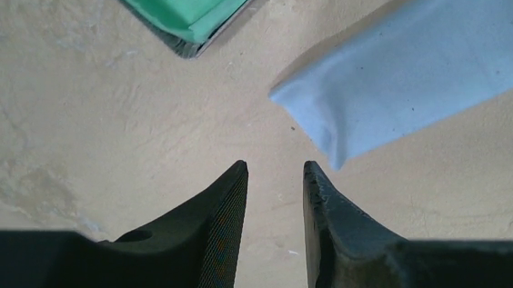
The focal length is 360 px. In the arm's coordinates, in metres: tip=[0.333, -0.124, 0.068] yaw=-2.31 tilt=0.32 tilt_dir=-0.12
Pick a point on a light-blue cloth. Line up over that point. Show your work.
Light-blue cloth: pixel (494, 28)
Spot straight below the gripper: (297, 104)
Gap right in the picture ≈ 0.086 m
Gap up in the picture ≈ 0.048 m
Picture right, in the arm's axes = (cos(yaw), sin(yaw)) = (cos(-2.31), sin(-2.31)) = (-0.674, -0.739)
Picture up, in the arm's axes = (-sin(yaw), cos(yaw)) = (0.739, -0.674)
Move = gap right × picture right + gap up × picture up = 0.086 × (-0.674, -0.739) + 0.048 × (0.739, -0.674) = (-0.022, -0.096) m
Target = tip + move = (0.333, -0.124) + (-0.022, -0.096) = (0.311, -0.220) m
Distance to move = √((-0.022)² + (-0.096)²) = 0.098 m
Lined up to begin with (within 0.02 m)? 0.098 ≥ 0.02, so no
